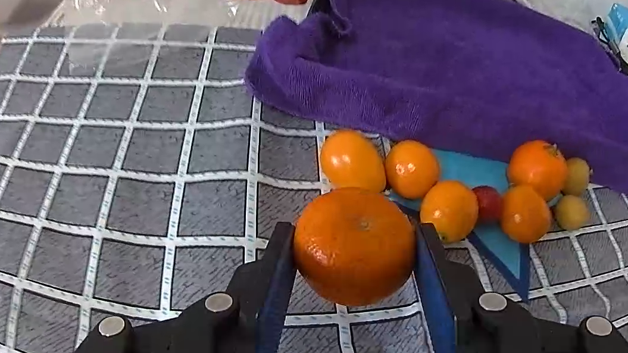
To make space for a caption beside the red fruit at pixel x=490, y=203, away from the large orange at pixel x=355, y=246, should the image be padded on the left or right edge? Right.
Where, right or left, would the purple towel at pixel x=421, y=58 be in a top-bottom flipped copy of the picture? Right.
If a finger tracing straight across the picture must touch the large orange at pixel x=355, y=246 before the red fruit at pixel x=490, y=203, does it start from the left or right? Left.
